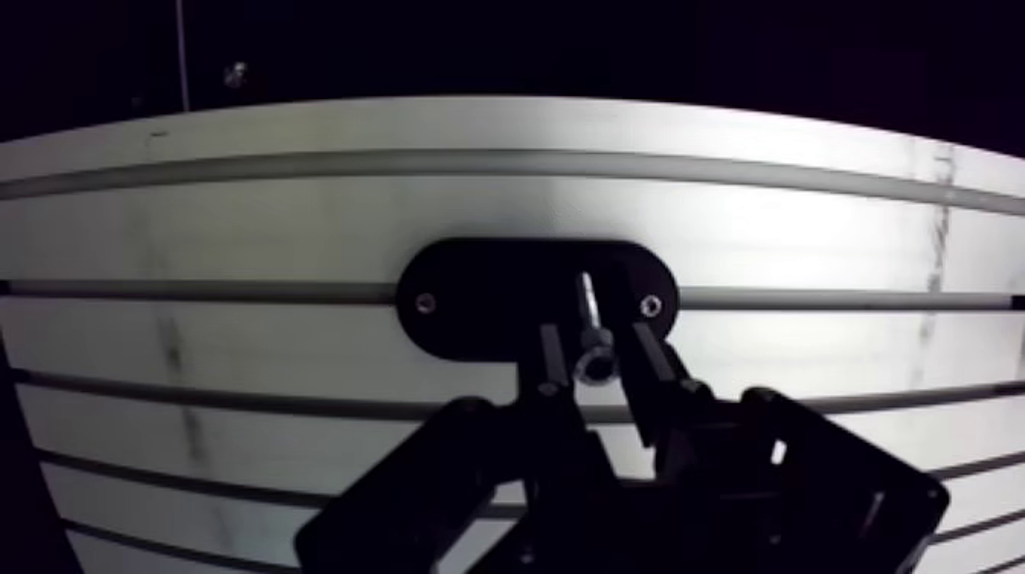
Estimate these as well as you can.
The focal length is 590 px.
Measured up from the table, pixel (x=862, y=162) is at 0 cm.
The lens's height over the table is 21 cm.
